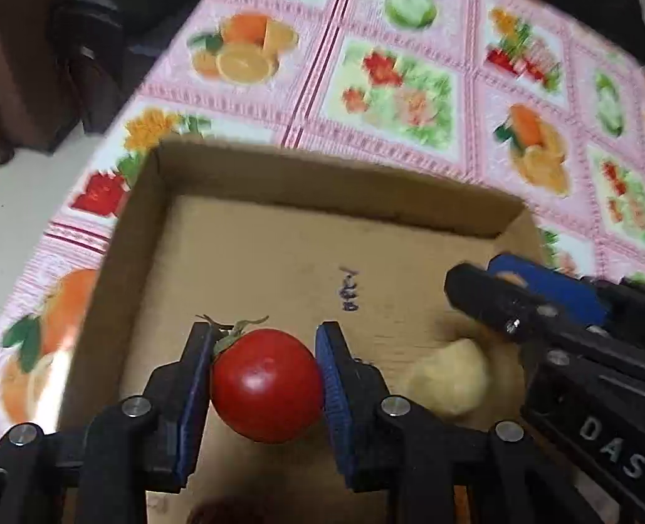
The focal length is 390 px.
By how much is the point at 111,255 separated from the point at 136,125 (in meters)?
0.12

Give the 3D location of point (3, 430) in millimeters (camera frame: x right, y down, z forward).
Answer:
(-140, 83, 119)

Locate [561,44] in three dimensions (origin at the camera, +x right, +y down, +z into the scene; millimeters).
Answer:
(271, -222, 310)

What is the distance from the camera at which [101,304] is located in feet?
0.43

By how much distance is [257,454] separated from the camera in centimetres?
14.3

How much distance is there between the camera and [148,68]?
0.87m

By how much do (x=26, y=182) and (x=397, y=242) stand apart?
134.8 cm

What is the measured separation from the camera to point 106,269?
135mm

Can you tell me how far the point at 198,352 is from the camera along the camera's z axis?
99 mm

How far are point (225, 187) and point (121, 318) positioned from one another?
0.08 m

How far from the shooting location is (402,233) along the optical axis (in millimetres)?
208

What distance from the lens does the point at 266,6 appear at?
0.881 ft

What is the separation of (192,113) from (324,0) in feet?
0.54

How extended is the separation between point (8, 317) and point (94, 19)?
1018mm

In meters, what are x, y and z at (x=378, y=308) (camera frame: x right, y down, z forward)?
(0.027, 0.022, 0.184)

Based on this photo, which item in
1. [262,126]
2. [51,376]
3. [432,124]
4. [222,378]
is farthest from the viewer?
[432,124]

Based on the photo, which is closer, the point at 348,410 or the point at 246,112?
the point at 348,410

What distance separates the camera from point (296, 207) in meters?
0.20

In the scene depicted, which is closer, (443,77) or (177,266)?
(177,266)

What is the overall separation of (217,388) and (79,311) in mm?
103

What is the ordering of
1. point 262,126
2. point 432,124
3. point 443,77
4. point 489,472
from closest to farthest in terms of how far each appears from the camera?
point 489,472 → point 262,126 → point 432,124 → point 443,77

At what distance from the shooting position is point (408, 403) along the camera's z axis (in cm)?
8.4
